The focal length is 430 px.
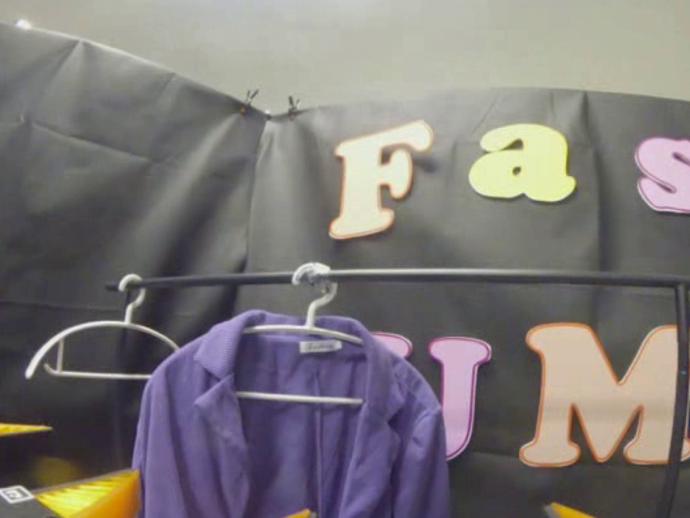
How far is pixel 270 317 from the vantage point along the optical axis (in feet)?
1.772

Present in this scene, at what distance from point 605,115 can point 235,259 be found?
1.021 metres

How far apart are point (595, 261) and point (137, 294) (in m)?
0.876

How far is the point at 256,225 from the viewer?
111.7 centimetres

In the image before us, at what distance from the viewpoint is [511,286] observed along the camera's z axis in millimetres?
783

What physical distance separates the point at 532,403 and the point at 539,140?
68.9cm

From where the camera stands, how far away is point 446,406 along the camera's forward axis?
0.752m

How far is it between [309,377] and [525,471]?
0.477m

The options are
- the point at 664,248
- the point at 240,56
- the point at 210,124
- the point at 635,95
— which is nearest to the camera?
the point at 664,248

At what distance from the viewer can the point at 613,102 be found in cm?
86.2

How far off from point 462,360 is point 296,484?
1.435ft

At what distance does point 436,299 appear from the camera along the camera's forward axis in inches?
33.35

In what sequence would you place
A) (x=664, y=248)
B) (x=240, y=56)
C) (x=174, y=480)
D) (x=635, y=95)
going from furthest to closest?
(x=240, y=56) > (x=635, y=95) > (x=664, y=248) > (x=174, y=480)

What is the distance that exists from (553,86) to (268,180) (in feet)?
2.771

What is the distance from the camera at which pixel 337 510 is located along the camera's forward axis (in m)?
0.469

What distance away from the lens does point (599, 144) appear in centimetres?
83.0

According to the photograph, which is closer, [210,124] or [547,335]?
[547,335]

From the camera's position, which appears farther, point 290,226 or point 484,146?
point 290,226

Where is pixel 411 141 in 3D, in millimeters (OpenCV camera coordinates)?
(158, -351, 1043)

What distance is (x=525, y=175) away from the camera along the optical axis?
0.874 meters

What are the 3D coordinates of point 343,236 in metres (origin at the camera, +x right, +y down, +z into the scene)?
(-0.004, -0.062, 1.018)

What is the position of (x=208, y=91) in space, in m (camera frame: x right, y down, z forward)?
(-0.425, -0.580, 1.116)
